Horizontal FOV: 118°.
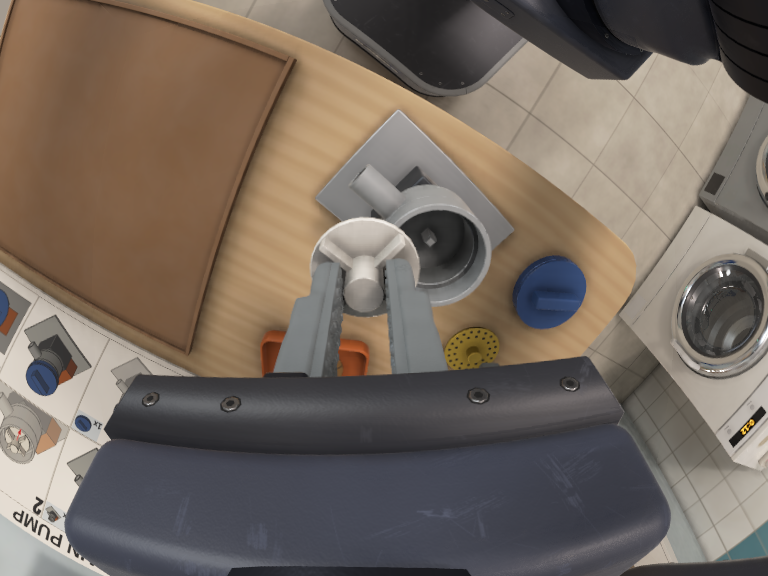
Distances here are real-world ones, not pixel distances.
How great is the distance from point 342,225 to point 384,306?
4.6cm

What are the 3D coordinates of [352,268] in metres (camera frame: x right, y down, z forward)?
(-0.014, -0.008, 0.161)

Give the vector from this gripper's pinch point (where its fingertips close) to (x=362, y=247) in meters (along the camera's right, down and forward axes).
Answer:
(-0.001, -0.015, 0.004)

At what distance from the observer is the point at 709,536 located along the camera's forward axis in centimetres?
88.0

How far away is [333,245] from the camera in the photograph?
16.4cm

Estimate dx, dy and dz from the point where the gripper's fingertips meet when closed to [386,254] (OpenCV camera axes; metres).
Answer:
(0.010, -0.011, -0.004)

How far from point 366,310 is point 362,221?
0.128 feet

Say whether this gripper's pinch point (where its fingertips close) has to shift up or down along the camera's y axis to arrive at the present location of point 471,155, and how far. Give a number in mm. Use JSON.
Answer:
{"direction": "up", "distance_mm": 116}

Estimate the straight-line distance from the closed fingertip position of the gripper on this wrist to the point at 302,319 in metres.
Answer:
0.050

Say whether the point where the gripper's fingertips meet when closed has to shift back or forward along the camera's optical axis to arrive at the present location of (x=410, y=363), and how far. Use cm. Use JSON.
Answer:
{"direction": "back", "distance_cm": 6.5}

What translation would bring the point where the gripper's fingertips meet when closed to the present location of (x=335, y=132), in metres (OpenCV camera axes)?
(-0.034, -0.132, 0.139)

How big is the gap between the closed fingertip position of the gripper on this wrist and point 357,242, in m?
0.018

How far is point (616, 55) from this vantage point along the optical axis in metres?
0.263

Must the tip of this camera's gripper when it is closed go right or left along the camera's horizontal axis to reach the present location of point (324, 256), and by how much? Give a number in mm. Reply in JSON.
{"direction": "left", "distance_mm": 19}

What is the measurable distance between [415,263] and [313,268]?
4.8 centimetres

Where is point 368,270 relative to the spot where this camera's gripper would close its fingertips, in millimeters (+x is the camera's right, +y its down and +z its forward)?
(2, -4, -7)

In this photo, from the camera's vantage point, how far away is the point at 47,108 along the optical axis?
0.820ft

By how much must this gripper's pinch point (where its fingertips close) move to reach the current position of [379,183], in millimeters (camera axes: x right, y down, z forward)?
(6, -68, 81)

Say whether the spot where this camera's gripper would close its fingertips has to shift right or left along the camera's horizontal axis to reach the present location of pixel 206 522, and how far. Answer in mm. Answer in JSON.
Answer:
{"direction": "left", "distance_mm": 19}

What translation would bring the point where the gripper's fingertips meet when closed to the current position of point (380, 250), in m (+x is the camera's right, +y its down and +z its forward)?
(0.007, -0.014, 0.005)
